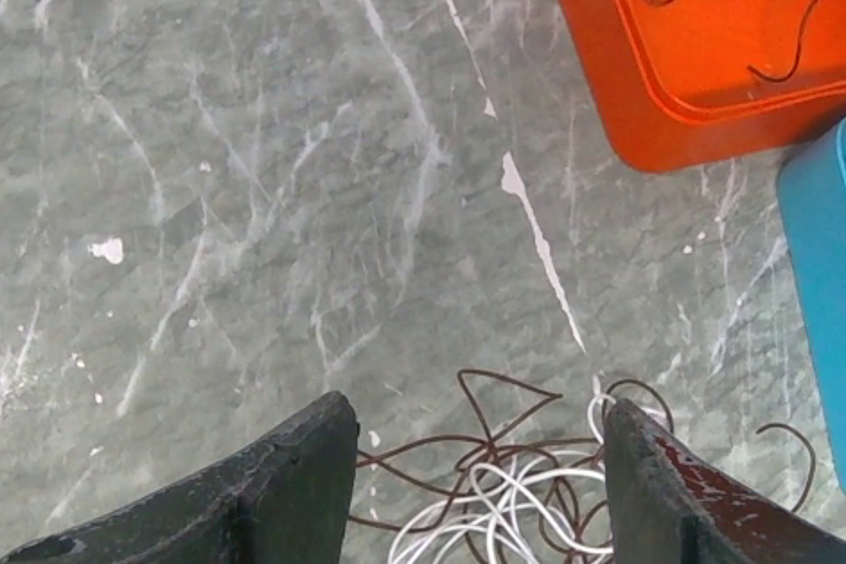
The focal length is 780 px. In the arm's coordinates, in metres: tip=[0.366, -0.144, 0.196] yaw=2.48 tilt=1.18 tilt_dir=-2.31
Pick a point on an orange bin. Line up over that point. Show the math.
Orange bin: pixel (821, 22)
Spot straight below the gripper: (406, 481)
Offset right in the picture ≈ 0.212 m
Offset up in the picture ≈ 0.253 m
Picture right, in the arm's axes = (cos(yaw), sin(yaw)) = (cos(2.48), sin(2.48)) = (-0.789, 0.614)
Picture up, in the arm's axes = (-sin(yaw), cos(yaw)) = (-0.614, -0.789)
Move = offset right · picture right + offset up · picture up = 0.212 · (-0.789, 0.614) + 0.253 · (-0.614, -0.789) = (-0.323, -0.069) m
Target = tip + move = (0.366, -0.144) + (-0.323, -0.069) = (0.043, -0.213) m
Distance to move = √((-0.323)² + (-0.069)²) = 0.330 m
Already lined up (within 0.02 m)? 0.330 ≥ 0.02, so no
